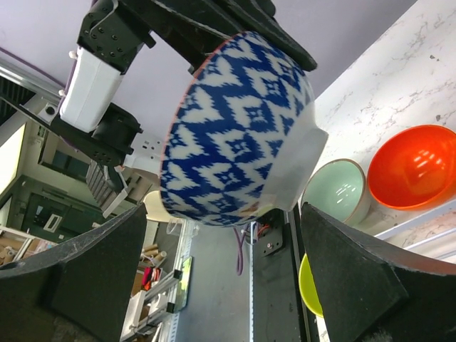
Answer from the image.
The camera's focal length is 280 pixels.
Decreasing the gripper's distance from the glossy red round bowl @ (412, 169) requires a lateral move to the right.
Moving the glossy red round bowl @ (412, 169) over to the patterned bowl @ (244, 145) requires a horizontal shift in the frame to the left.
toward the glossy red round bowl @ (412, 169), the camera-relative depth direction for the patterned bowl @ (244, 145): farther
